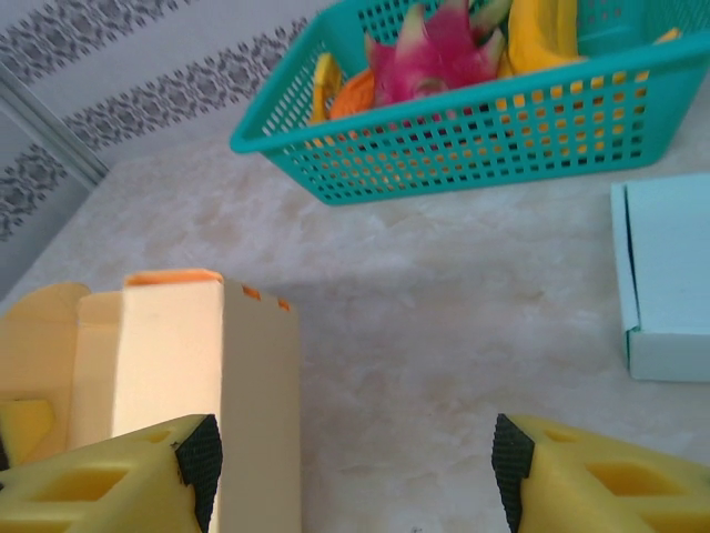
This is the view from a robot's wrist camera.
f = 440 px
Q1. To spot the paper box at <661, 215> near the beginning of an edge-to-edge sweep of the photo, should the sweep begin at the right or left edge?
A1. Right.

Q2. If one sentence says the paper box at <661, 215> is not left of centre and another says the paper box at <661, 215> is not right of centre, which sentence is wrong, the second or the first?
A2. The second.

